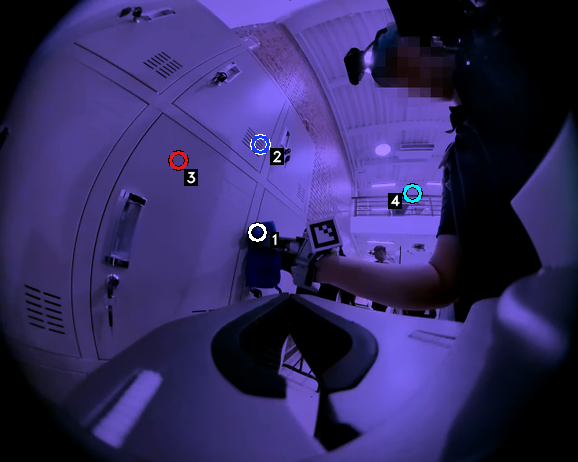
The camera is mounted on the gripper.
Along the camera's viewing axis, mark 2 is 0.348 m out.
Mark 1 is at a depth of 0.316 m.
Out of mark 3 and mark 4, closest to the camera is mark 3.
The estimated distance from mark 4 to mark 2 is 6.415 m.
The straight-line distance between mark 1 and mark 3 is 0.218 m.
